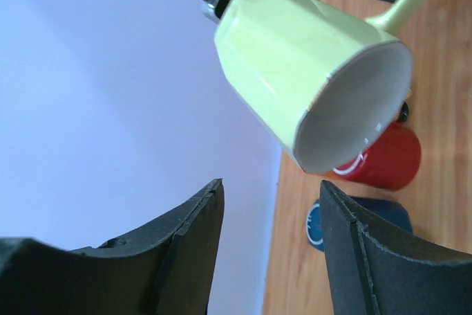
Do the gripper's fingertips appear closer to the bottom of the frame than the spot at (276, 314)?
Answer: no
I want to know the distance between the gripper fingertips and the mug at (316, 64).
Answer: approx. 2.4 inches
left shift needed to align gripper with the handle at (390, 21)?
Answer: no
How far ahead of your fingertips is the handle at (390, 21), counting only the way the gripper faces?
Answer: approx. 2.6 inches
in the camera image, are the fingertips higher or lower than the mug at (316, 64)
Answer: lower
